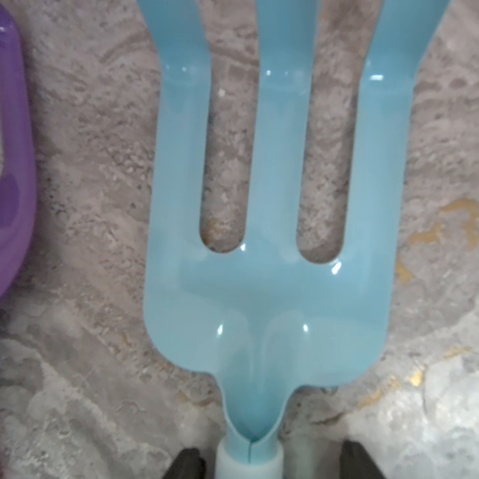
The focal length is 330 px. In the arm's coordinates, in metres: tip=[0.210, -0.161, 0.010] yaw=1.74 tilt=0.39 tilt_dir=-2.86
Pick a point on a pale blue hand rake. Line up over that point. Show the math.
Pale blue hand rake: pixel (263, 318)
Going straight down, the gripper lands at: (270, 458)
Error right in the picture: about -0.001 m
Error up in the picture: about 0.040 m
Picture right, in the arm's axes = (cos(yaw), sin(yaw)) = (cos(1.74), sin(1.74)) = (-0.168, 0.986)
Picture up, in the arm's axes = (-sin(yaw), cos(yaw)) = (-0.986, -0.168)
Move = error right * picture right + error up * picture up = -0.001 * (-0.168, 0.986) + 0.040 * (-0.986, -0.168) = (-0.039, -0.008) m
Goal = tip + move = (0.210, -0.161) + (-0.039, -0.008) = (0.171, -0.169) m
Distance to move = sqrt((-0.039)^2 + (-0.008)^2) = 0.040 m
Lined up before moving (within 0.02 m)? 0.040 >= 0.02, so no
